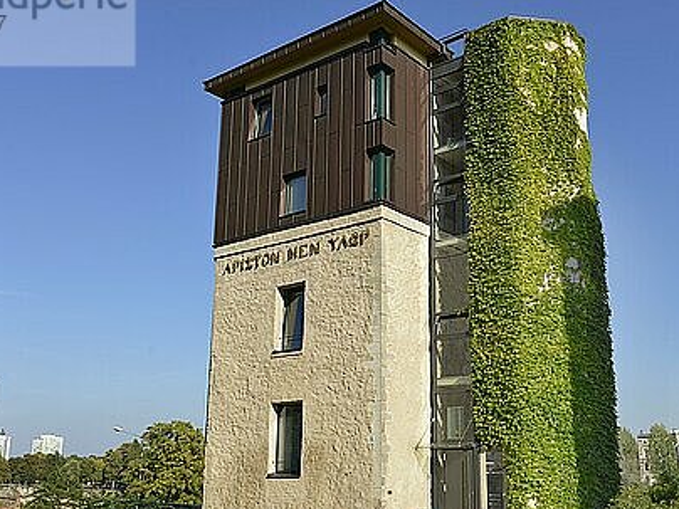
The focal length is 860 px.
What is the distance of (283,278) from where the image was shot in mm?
23721

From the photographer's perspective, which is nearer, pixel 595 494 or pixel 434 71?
pixel 595 494

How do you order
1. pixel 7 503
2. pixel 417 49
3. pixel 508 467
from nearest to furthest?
pixel 508 467 → pixel 417 49 → pixel 7 503

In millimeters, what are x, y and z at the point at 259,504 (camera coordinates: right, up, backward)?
(-2088, -6562, -22503)

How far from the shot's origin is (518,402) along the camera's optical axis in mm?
20451

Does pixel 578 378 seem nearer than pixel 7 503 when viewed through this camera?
Yes

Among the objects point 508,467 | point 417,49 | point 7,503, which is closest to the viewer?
point 508,467

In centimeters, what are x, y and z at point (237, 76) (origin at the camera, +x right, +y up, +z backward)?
(-310, 545, -2672)

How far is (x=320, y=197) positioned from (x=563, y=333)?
7366mm

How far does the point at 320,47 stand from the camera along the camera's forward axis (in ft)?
80.5

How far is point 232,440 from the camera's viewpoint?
77.8ft

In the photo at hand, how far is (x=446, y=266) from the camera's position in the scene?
23717 mm

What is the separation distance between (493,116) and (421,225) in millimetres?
3464

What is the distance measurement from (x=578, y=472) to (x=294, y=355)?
783cm

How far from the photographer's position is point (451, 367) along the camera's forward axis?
2310 centimetres

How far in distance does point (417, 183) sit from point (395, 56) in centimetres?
353

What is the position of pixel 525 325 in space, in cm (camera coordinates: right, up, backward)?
(458, -174, -2096)

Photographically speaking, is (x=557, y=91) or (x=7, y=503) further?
(x=7, y=503)

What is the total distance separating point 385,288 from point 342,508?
5.45 m

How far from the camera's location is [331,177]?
76.0 feet

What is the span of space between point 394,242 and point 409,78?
496cm

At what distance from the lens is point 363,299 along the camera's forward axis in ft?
71.0

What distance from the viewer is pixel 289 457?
22.5 metres
